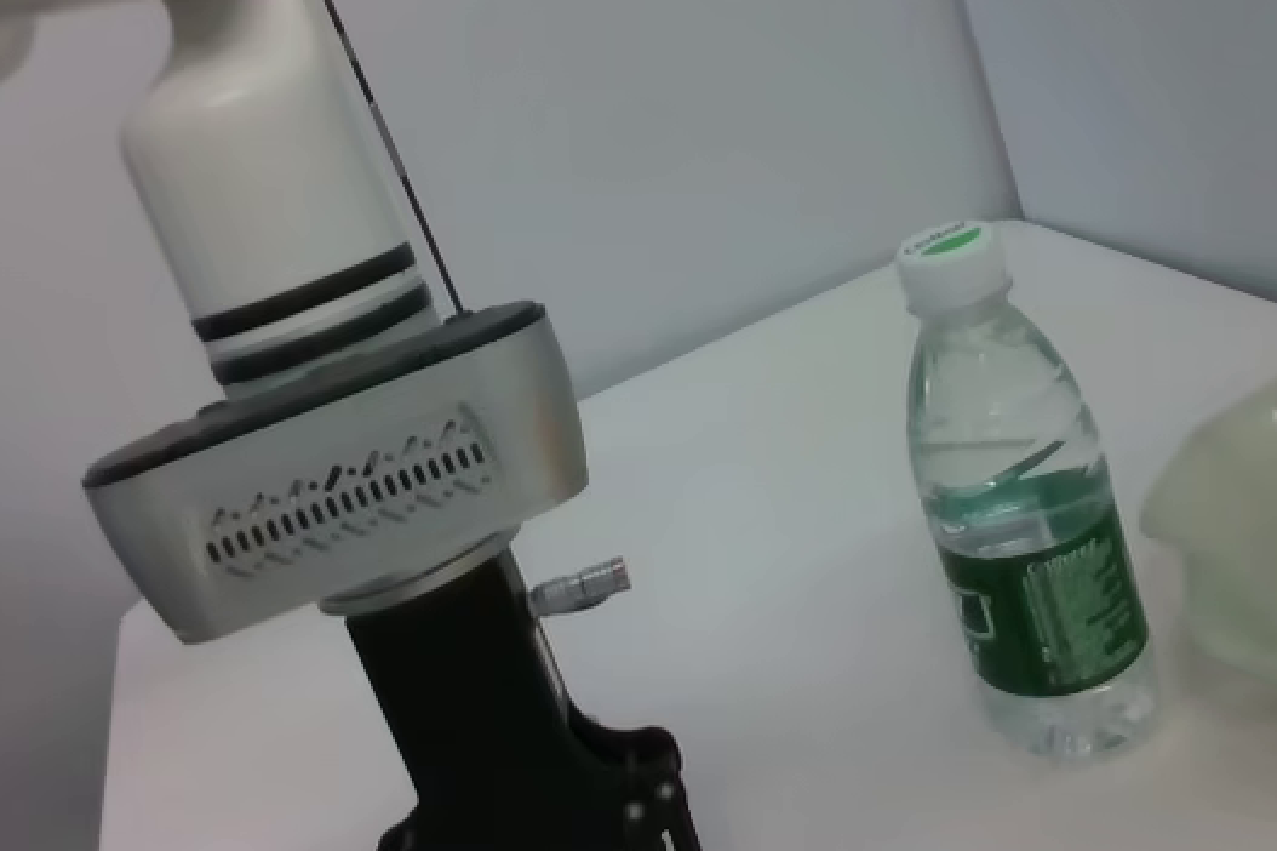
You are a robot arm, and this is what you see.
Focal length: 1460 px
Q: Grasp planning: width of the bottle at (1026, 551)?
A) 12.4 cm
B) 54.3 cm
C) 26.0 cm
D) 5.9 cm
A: D) 5.9 cm
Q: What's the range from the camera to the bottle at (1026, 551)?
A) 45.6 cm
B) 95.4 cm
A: A) 45.6 cm
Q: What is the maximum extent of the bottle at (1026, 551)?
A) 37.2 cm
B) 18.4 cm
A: B) 18.4 cm
